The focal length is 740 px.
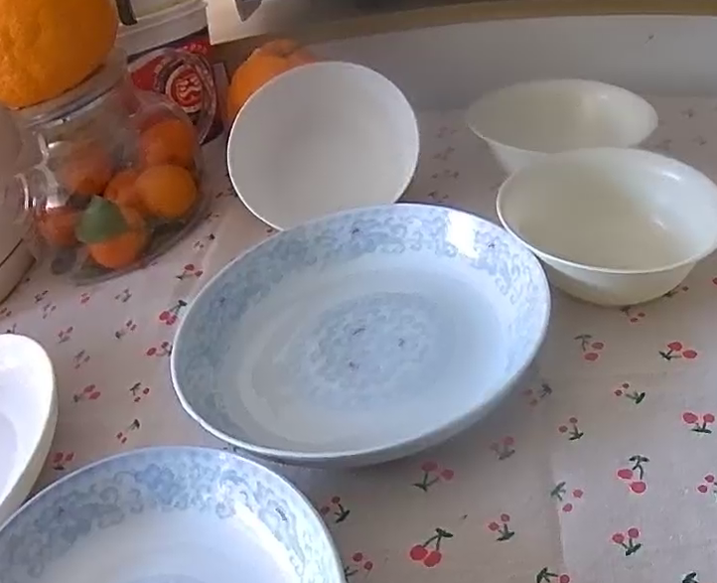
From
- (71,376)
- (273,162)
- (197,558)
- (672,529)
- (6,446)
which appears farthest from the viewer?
(273,162)

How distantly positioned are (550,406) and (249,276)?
0.178 metres

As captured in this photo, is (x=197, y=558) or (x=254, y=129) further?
(x=254, y=129)

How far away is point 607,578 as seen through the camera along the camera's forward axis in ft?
0.788

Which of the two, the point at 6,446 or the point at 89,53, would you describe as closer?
the point at 6,446

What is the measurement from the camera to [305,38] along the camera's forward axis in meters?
0.581

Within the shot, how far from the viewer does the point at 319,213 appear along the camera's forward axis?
0.437 metres

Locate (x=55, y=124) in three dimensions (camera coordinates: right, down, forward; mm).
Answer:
(-192, -112, 435)

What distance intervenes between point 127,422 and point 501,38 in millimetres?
398

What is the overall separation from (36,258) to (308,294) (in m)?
0.234

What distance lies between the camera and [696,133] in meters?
0.489

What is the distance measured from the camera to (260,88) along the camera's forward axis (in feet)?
1.436

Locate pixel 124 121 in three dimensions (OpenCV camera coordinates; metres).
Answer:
(-0.154, -0.115, 0.462)

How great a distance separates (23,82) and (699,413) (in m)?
0.399

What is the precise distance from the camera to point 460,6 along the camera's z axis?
550 mm

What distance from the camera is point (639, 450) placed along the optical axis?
0.283 metres

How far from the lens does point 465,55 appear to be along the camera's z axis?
0.570m

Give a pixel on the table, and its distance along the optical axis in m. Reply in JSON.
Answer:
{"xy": [698, 488], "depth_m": 0.262}
